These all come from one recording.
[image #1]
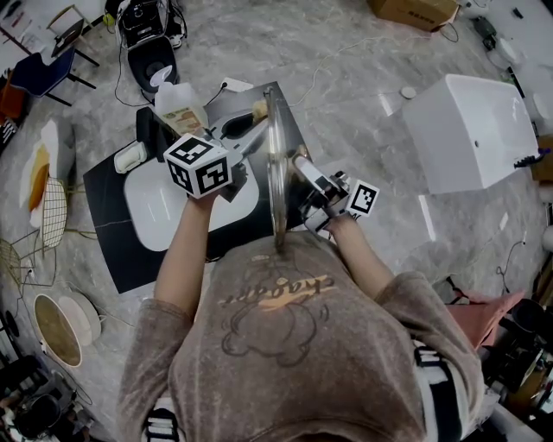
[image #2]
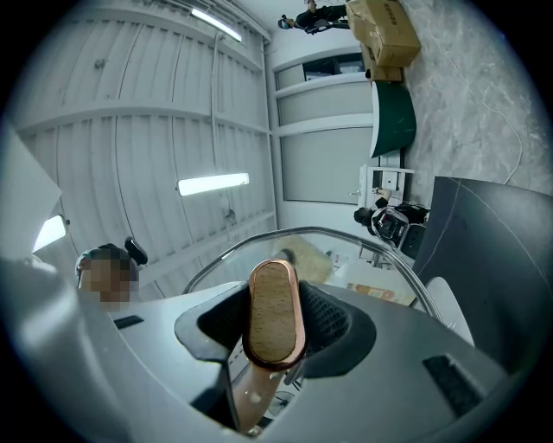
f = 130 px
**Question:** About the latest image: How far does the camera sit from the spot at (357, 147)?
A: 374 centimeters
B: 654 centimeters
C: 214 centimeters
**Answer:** C: 214 centimeters

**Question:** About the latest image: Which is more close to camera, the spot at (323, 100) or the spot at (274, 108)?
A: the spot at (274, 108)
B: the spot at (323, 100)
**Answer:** B: the spot at (323, 100)

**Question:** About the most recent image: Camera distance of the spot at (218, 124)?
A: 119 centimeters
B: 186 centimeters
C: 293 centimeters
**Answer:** B: 186 centimeters

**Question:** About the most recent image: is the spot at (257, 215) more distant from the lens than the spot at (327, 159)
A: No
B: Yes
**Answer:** B: Yes

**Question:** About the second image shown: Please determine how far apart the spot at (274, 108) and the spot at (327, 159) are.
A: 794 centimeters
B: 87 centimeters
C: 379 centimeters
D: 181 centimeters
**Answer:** D: 181 centimeters

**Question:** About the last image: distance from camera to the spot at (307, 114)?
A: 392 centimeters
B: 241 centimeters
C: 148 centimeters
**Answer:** B: 241 centimeters

